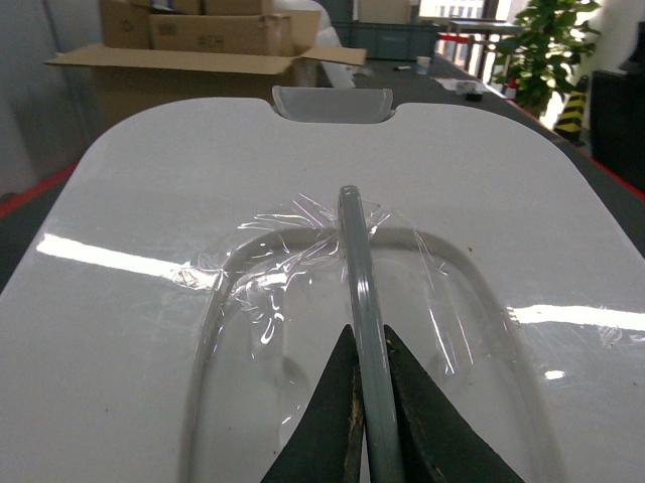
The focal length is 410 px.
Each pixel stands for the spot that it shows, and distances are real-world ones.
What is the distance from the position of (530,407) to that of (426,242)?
0.065 metres

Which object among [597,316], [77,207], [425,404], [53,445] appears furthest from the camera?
[77,207]

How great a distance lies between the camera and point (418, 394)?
7.2cm

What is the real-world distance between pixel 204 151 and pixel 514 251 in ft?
0.456

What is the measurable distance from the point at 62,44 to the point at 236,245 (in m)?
1.092

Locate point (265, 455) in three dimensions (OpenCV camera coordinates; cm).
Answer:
(-1.8, 5.5, 10.8)

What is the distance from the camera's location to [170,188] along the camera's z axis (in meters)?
0.168

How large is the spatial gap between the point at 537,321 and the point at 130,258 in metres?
0.140

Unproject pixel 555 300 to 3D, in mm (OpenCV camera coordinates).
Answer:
(76, 17, 139)

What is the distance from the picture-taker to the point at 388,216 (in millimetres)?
161

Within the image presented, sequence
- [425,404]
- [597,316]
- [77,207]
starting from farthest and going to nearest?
1. [77,207]
2. [597,316]
3. [425,404]

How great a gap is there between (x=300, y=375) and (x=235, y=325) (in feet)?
0.089

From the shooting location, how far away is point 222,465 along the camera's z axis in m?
0.107

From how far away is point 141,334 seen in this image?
125 mm

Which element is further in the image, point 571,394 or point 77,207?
point 77,207

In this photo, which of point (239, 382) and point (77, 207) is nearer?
point (239, 382)

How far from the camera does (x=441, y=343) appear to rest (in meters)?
0.129

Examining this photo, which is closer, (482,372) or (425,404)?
(425,404)

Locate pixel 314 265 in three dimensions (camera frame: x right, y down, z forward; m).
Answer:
(-0.006, 0.005, 0.145)

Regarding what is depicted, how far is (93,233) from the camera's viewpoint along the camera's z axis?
15.0cm

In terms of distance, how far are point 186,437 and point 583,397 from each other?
11.1cm

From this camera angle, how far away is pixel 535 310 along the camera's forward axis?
0.135 metres

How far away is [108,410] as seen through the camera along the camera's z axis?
4.37 inches
